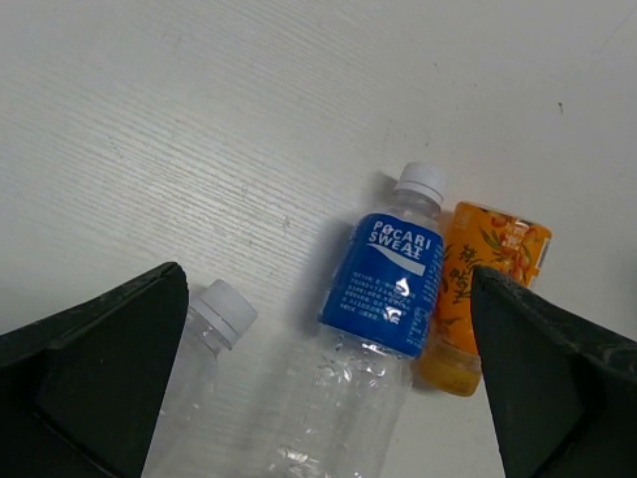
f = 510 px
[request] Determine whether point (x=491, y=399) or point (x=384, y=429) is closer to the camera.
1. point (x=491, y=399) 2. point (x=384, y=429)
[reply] 1. point (x=491, y=399)
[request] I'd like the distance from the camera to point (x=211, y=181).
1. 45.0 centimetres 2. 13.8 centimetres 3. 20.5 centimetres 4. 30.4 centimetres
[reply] 4. 30.4 centimetres
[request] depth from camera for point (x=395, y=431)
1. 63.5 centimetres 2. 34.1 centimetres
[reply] 2. 34.1 centimetres
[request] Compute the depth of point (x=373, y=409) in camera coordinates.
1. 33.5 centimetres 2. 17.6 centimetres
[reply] 1. 33.5 centimetres
